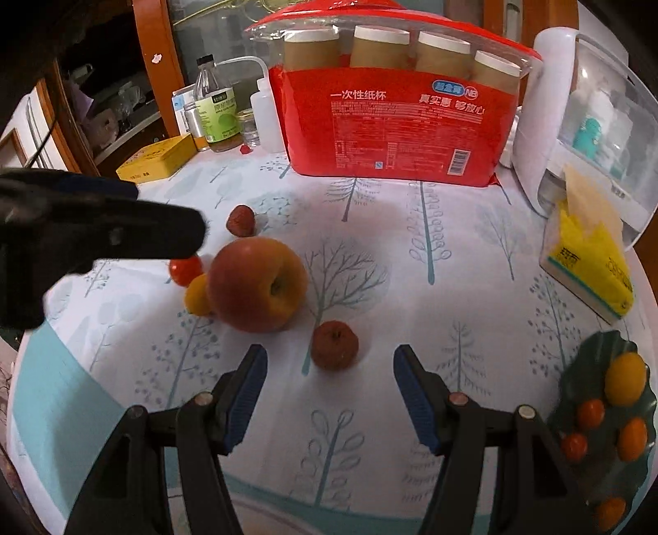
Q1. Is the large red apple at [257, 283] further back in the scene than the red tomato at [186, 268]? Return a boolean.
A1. False

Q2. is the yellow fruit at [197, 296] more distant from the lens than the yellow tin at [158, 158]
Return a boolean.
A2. False

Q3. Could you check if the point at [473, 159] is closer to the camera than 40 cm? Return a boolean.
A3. True

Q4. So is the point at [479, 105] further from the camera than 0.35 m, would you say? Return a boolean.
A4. False

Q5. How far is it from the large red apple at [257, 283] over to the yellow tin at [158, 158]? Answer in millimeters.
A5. 400

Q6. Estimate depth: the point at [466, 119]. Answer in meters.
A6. 0.198

